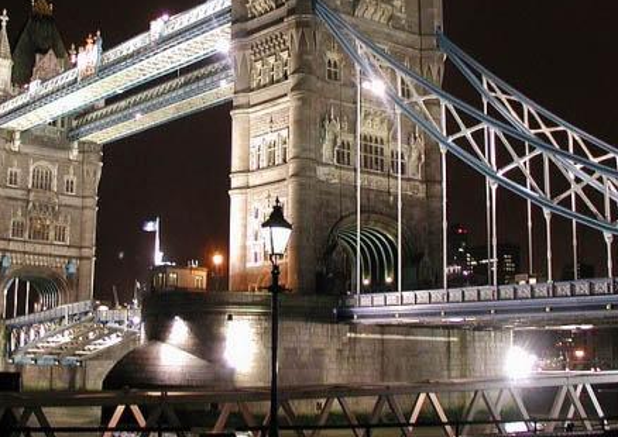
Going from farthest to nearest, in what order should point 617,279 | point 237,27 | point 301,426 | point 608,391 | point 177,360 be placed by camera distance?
point 608,391
point 237,27
point 177,360
point 617,279
point 301,426

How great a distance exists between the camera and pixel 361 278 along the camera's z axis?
54254 mm

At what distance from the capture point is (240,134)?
51.5 metres

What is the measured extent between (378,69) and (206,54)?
1408 centimetres

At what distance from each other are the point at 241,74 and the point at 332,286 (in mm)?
11545

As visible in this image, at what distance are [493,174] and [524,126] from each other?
21.9ft

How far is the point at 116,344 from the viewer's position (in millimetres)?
51178

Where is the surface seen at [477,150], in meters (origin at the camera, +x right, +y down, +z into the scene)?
(7.11, -2.91, 46.48)

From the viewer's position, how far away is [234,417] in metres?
44.0

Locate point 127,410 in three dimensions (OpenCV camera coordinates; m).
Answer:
(-4.02, 4.26, 24.12)

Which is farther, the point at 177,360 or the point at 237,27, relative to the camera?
the point at 237,27

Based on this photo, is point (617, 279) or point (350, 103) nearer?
point (617, 279)

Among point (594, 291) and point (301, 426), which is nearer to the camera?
point (301, 426)

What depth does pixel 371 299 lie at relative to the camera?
1745 inches

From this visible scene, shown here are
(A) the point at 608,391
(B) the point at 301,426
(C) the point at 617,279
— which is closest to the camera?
(B) the point at 301,426

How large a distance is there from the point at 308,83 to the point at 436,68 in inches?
320

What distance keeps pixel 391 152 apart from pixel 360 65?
623 centimetres

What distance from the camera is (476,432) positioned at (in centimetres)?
4193

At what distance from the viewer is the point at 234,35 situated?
171 ft

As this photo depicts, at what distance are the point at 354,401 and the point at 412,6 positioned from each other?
66.6ft

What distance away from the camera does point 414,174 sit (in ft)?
172

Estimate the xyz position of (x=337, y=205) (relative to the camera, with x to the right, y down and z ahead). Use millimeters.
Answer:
(1292, -616, 49271)

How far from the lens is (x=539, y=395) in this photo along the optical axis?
5775 centimetres
